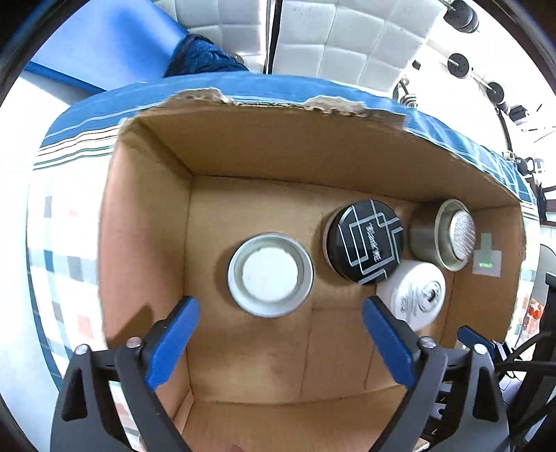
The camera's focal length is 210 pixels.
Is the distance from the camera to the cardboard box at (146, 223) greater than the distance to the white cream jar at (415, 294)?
No.
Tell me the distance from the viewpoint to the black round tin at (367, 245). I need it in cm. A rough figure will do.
17 centimeters.
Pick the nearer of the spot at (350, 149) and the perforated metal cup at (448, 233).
The spot at (350, 149).
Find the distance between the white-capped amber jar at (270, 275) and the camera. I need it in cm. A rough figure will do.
16 centimeters.
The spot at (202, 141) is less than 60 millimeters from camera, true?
No.
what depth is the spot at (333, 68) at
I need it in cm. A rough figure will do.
45 centimeters.
